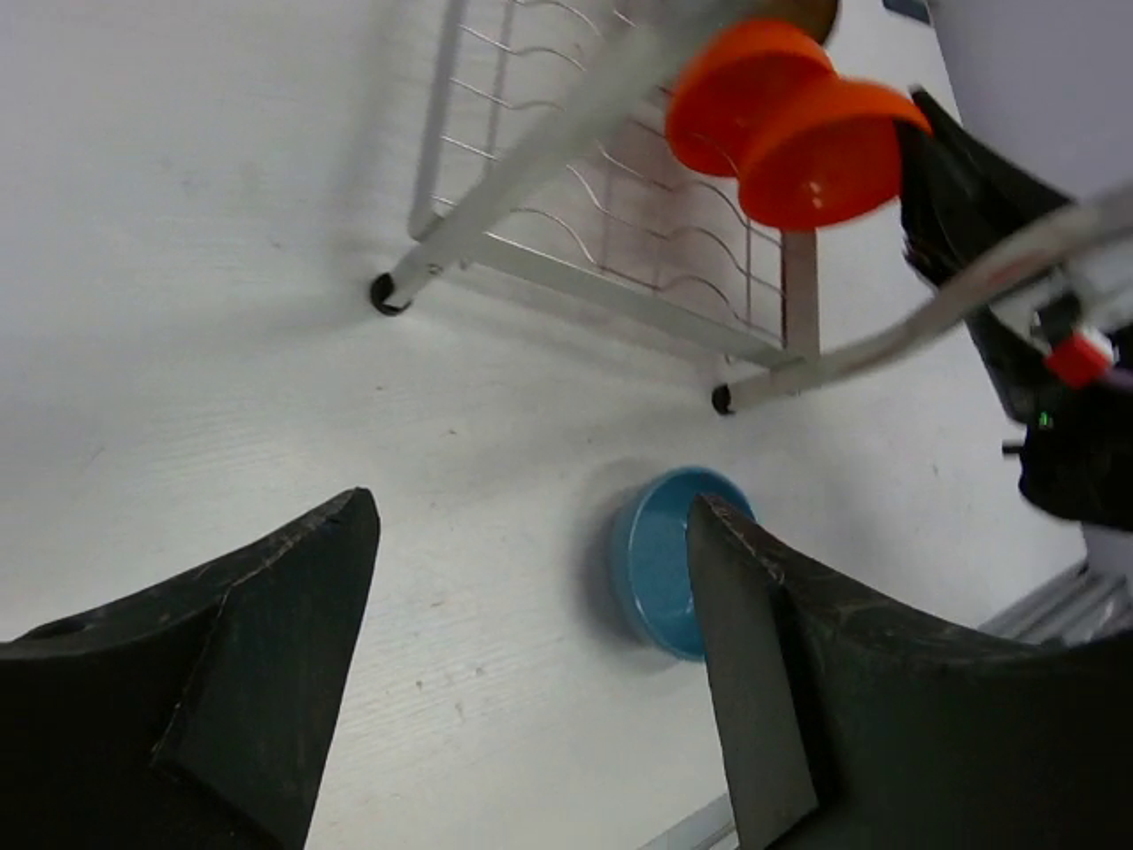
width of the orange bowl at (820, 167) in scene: 0.105 metres
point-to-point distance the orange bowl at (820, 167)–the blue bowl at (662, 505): 0.230 metres
